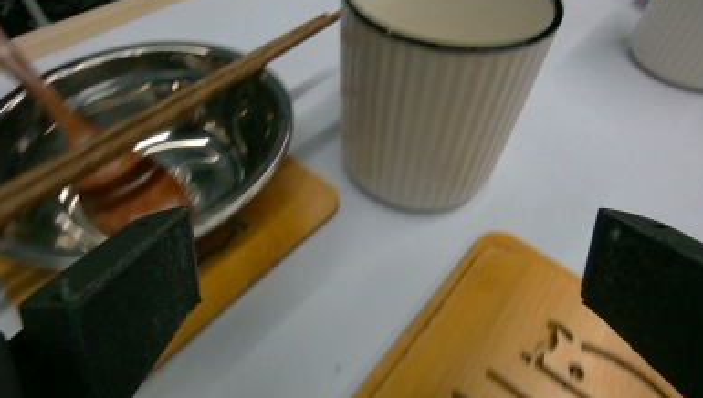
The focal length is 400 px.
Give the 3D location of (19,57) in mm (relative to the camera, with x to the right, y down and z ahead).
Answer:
(-151, -64, 179)

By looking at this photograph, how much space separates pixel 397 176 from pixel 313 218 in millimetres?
47

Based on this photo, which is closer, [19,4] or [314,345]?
[314,345]

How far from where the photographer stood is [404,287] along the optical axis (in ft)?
0.597

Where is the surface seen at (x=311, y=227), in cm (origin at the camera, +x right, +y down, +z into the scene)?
(-2.0, 1.4, 19.7)

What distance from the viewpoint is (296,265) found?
0.616ft

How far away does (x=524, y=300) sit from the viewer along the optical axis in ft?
0.559

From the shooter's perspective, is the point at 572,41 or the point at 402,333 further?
the point at 572,41

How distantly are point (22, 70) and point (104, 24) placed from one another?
22.4cm

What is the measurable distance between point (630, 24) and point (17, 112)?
439 millimetres

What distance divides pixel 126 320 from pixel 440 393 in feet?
0.393

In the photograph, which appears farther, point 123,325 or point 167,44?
point 167,44

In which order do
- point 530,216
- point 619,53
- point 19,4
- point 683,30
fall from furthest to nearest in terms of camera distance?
point 19,4
point 619,53
point 683,30
point 530,216

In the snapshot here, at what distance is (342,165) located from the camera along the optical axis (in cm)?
22.9

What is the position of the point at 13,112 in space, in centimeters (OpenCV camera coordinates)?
(-15.4, -4.0, 18.0)

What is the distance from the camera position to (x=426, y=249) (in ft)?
0.639

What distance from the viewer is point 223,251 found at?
187mm

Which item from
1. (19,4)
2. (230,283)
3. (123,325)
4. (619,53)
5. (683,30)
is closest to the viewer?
(123,325)

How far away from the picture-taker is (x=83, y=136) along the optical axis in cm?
17.8

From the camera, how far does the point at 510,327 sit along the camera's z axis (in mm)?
163

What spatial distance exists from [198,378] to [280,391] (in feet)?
0.108

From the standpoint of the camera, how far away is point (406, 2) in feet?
0.570

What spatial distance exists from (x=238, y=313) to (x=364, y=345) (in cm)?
5.6
